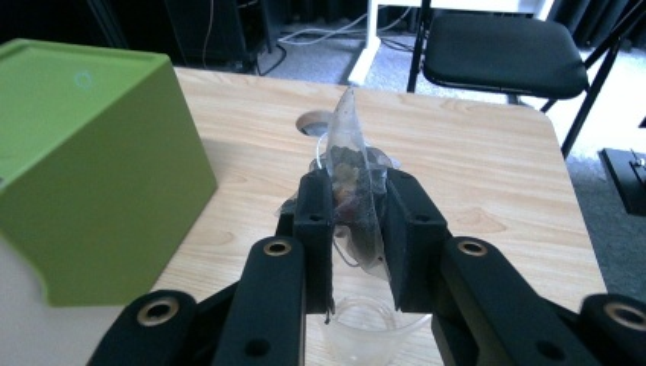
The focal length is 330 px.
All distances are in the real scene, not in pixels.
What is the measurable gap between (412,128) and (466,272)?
31.3 cm

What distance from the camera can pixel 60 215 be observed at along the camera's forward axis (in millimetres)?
165

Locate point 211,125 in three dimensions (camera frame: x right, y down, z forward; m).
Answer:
(-0.128, -0.065, 0.380)

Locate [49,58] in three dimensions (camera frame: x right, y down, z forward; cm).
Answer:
(-19.5, -8.9, 23.5)

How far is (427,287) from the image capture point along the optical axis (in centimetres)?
8.1

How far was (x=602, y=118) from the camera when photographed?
1.359 metres

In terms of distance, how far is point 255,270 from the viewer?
0.064 meters

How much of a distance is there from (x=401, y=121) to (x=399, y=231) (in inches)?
12.03

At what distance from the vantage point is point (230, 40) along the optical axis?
148.3cm

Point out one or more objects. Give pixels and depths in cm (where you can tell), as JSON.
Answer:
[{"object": "tea bag", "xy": [352, 163]}, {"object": "green lid", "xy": [84, 153], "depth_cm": 17.2}]

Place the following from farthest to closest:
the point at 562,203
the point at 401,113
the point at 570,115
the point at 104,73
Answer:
the point at 570,115 > the point at 401,113 > the point at 562,203 > the point at 104,73

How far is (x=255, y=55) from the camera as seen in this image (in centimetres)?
163.7

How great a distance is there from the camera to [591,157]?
119.9 centimetres

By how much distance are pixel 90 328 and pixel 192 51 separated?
150.8 cm

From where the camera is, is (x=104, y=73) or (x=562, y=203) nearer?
(x=104, y=73)

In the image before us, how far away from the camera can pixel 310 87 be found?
426 millimetres

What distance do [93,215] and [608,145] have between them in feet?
5.296

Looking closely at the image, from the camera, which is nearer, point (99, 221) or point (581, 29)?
point (99, 221)
